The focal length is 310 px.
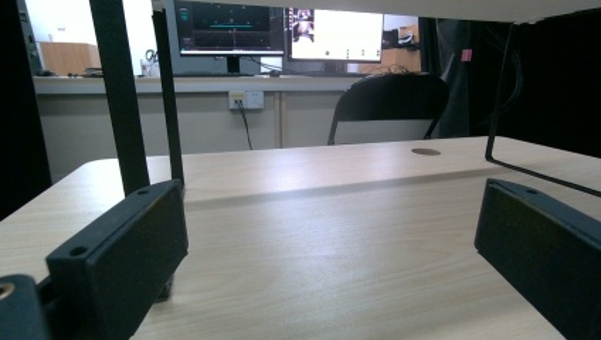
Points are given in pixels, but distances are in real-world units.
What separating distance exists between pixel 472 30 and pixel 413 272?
147.0 cm

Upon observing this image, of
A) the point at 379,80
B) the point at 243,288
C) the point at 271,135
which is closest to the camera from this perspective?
the point at 243,288

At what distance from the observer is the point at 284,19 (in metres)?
1.73

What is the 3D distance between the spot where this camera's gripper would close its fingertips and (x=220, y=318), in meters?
0.12

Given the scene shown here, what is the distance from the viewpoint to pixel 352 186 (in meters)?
0.39

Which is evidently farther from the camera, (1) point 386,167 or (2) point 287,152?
(2) point 287,152

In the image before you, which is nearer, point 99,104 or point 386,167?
point 386,167

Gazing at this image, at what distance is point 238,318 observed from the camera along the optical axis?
7.20 inches

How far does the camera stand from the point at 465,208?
328 mm

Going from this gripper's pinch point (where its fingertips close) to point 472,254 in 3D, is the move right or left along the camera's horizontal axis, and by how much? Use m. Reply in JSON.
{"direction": "right", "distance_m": 0.128}

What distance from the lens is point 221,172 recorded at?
1.430 ft

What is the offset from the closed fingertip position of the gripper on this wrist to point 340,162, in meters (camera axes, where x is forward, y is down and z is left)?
(0.381, -0.019, -0.056)

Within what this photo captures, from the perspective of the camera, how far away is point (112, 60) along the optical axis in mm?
158

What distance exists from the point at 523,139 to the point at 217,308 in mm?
1564

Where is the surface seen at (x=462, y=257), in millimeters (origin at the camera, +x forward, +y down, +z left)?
(243, 69, -130)

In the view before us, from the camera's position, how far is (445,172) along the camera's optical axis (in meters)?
0.45

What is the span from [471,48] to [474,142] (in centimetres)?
93.7

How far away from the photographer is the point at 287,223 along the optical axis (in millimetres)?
297

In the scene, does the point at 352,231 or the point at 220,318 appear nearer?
the point at 220,318

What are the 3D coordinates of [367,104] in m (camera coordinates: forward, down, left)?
(1.125, -0.240, -0.251)

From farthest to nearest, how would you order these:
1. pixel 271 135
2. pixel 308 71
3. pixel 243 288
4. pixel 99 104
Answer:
pixel 308 71 → pixel 271 135 → pixel 99 104 → pixel 243 288

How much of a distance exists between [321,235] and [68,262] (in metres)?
0.23

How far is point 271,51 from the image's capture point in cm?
177.7

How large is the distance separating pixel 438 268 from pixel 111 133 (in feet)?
4.93

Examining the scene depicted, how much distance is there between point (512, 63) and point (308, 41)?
1014mm

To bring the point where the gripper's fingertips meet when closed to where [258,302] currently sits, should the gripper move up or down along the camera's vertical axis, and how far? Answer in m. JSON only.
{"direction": "down", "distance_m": 0.078}

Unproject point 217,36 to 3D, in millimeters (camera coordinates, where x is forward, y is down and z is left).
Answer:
(1681, -734, 447)
